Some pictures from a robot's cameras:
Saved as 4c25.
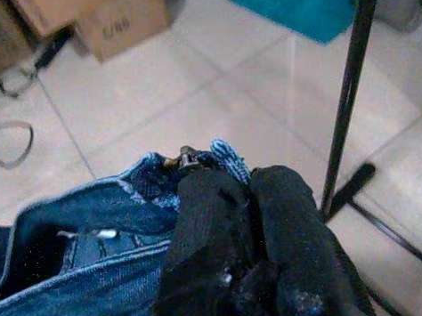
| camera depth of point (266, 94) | 1.2 m. |
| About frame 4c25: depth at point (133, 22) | 1.4 m. |
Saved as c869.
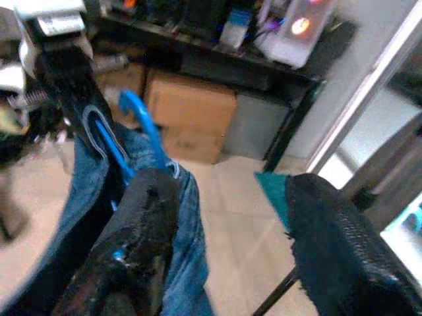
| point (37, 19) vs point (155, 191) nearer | Point (155, 191). |
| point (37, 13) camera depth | 0.2 m. |
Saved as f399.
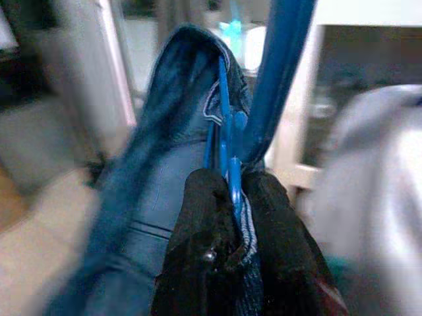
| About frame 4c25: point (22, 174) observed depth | 1.2 m. |
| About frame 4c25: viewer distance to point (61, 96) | 1.4 m. |
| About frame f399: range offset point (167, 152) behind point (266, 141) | 0.1 m. |
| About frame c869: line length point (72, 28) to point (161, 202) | 0.2 m. |
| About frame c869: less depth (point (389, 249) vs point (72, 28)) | Point (389, 249). |
